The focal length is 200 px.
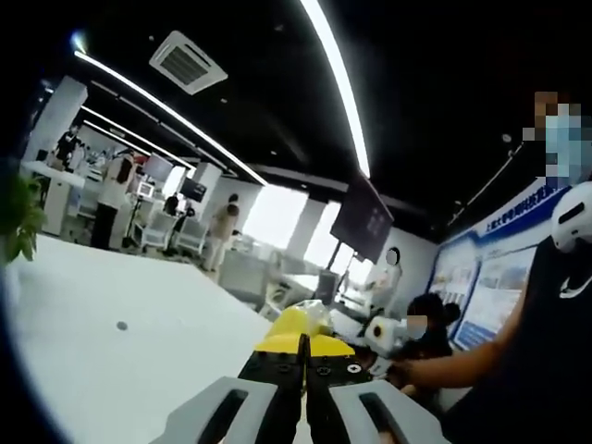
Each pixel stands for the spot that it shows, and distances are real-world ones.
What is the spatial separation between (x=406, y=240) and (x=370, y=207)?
3618mm

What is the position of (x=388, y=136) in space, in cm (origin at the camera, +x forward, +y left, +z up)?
(211.6, -106.1, 135.2)

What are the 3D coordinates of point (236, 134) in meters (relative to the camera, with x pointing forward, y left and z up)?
(3.422, 1.427, 2.185)

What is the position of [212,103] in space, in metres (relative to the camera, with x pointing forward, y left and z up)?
(2.490, 1.624, 2.394)

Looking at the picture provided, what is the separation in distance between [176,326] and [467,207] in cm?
367.1

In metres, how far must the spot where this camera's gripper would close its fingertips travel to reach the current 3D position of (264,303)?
1.592

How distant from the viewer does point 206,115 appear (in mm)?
2886

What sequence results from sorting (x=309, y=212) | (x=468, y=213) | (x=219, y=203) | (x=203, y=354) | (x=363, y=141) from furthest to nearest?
(x=219, y=203), (x=309, y=212), (x=468, y=213), (x=363, y=141), (x=203, y=354)

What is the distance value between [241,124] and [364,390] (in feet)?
12.774

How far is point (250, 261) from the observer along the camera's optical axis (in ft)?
5.273

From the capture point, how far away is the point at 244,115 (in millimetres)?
2730

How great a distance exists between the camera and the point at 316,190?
492.0cm

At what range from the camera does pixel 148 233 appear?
1928 millimetres

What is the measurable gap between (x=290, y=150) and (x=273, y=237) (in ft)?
8.028

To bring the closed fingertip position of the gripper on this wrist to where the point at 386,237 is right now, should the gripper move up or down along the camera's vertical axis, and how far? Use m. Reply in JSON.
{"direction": "up", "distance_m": 0.076}

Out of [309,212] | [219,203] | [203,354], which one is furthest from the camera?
[219,203]

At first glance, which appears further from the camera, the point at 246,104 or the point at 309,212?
the point at 309,212

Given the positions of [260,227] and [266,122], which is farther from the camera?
[260,227]

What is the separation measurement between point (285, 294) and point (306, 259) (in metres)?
2.438

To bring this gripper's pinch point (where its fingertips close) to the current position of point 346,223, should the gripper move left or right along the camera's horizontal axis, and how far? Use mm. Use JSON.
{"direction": "right", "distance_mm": 189}

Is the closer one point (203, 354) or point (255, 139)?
point (203, 354)

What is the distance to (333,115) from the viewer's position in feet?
7.243

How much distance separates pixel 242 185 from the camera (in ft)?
19.430

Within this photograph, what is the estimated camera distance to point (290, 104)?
7.383 ft

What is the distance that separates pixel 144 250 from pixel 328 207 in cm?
419.3

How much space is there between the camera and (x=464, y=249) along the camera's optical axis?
2.278 meters

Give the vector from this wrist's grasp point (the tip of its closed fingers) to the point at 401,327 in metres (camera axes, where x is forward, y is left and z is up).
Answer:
(0.185, -0.182, -0.112)
